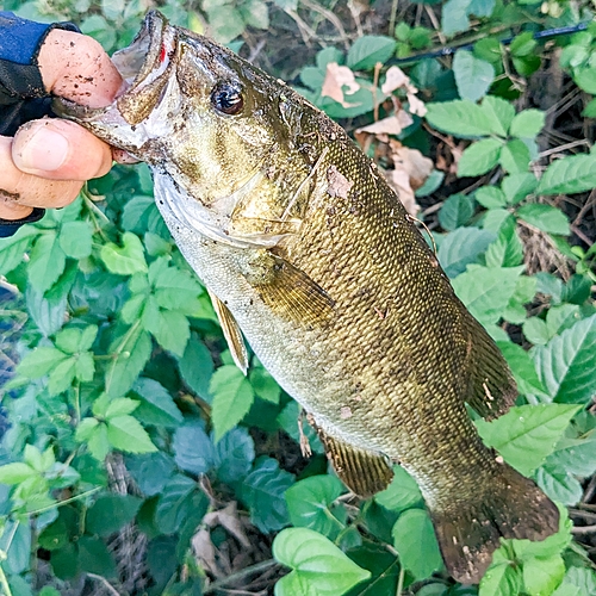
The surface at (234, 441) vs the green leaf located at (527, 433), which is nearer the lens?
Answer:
green leaf located at (527, 433)
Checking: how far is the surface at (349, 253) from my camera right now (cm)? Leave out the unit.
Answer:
36.2
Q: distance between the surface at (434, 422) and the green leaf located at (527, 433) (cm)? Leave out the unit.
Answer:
4.6
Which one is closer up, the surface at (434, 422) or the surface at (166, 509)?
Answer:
surface at (434, 422)
